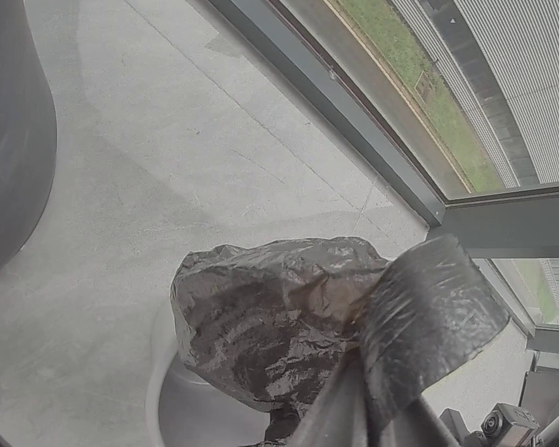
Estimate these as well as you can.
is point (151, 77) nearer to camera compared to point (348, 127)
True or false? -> true
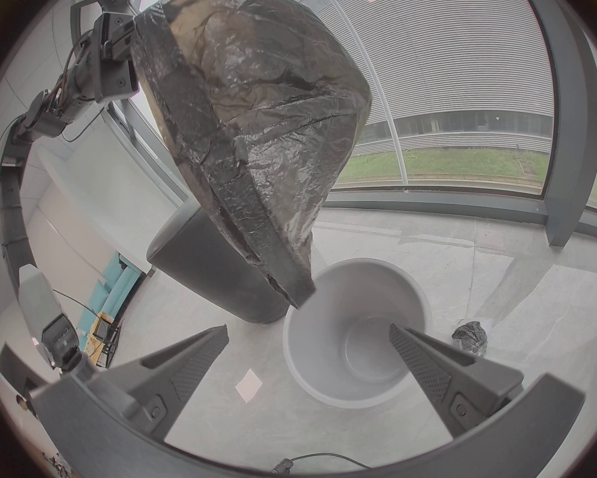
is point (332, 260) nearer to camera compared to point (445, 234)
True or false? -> false
